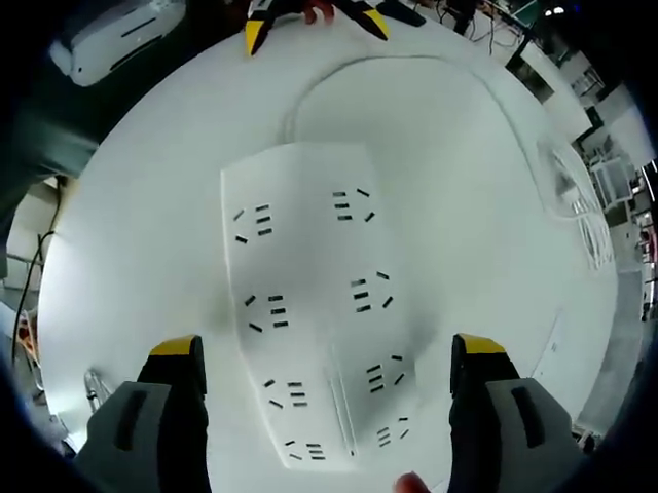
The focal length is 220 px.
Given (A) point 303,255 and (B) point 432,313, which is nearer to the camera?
(A) point 303,255

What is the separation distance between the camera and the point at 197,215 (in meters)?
0.132

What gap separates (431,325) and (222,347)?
139mm

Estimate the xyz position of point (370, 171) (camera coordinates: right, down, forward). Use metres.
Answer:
(0.024, -0.042, 0.116)

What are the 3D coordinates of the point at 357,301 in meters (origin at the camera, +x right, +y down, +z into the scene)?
(0.013, 0.027, 0.100)

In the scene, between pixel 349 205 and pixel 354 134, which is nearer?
pixel 349 205

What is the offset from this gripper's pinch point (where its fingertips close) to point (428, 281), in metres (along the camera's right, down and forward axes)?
(0.055, -0.031, 0.005)

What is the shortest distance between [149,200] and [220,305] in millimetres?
111

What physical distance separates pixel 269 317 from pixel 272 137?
12.9 centimetres

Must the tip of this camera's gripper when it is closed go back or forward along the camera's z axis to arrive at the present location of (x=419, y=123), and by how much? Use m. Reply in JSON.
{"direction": "forward", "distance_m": 0.032}

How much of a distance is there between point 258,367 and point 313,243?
0.068 metres

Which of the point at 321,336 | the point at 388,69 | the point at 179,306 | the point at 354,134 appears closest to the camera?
the point at 321,336

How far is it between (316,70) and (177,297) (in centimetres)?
23.7

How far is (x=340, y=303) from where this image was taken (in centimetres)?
9.9

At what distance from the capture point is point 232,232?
0.107 metres

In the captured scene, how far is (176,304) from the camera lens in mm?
120

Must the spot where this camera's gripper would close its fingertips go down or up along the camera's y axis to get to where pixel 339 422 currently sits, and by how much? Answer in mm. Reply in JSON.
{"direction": "down", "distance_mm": 35}

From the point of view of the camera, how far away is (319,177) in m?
0.113

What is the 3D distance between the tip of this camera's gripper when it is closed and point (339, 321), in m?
0.037

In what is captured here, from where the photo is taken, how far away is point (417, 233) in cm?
13.8

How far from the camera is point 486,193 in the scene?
0.494 feet

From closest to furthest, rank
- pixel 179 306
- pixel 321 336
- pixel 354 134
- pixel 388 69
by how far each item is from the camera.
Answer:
pixel 321 336 < pixel 179 306 < pixel 354 134 < pixel 388 69

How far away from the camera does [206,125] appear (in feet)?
0.481

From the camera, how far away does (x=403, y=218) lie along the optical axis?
0.458ft

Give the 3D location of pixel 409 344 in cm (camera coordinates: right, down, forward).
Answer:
(4.3, 5.3, 10.1)
